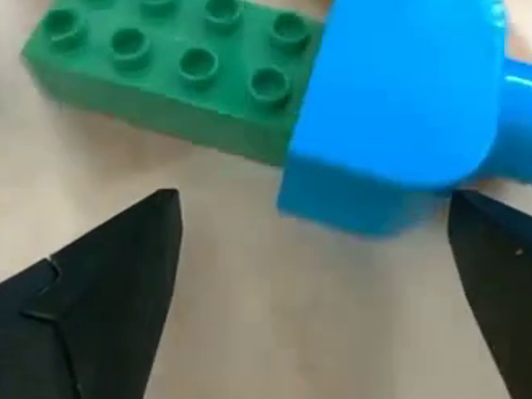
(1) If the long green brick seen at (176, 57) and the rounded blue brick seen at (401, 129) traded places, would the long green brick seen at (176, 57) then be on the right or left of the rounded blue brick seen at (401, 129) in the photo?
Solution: right
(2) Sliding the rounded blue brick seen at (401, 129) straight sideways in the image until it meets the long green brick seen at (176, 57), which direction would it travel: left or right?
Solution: left
